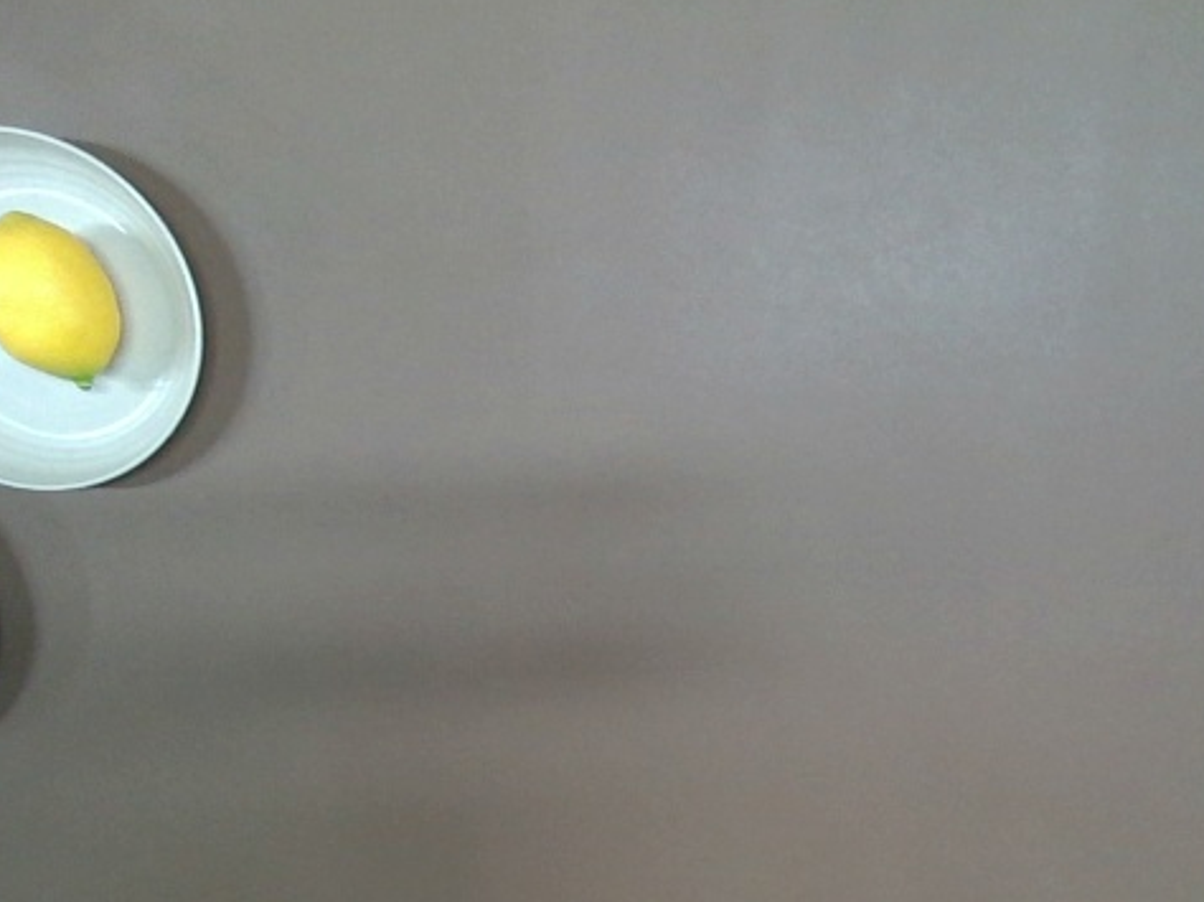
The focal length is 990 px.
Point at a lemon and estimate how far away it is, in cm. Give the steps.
Location: (41, 288)
Edge pixels: (13, 356), (74, 234)
Apparent size = √((74 - 13)² + (356 - 234)²) = 136 px
Real size ≈ 7.4 cm
Distance = focal length · real size / apparent size = 990 · 7.4 / 136 = 53.9 cm
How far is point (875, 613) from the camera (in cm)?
63.0
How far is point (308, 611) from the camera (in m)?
0.624
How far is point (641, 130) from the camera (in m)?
0.560
